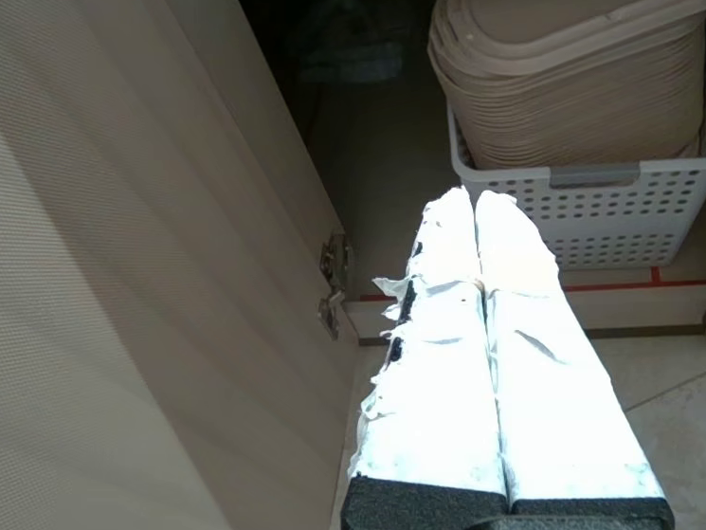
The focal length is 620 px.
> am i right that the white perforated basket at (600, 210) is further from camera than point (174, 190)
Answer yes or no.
yes
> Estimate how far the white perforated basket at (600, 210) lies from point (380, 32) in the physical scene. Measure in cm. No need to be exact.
Close to 52 centimetres.
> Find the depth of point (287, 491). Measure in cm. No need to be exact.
56 centimetres.
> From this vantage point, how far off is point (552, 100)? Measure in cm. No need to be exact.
The depth is 50 centimetres.
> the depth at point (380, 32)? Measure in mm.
958 millimetres, roughly.
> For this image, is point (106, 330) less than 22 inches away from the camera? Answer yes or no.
yes
